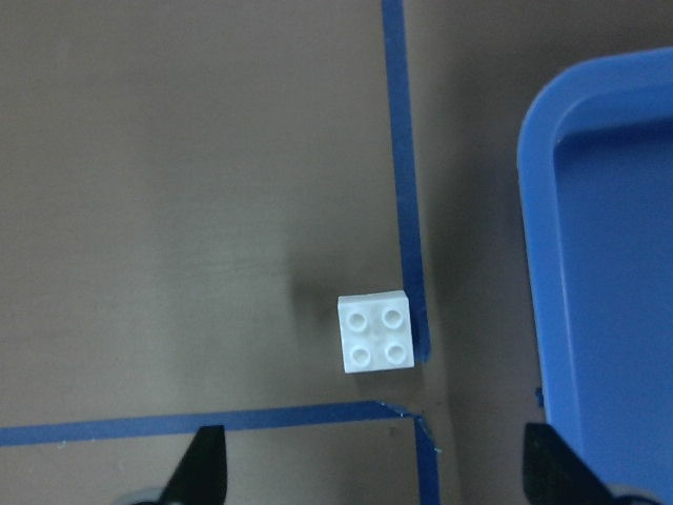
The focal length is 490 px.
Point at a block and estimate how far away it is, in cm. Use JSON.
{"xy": [374, 325], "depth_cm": 21.8}
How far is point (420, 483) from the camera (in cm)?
24.7
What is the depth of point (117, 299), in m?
0.243
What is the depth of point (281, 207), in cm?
23.5
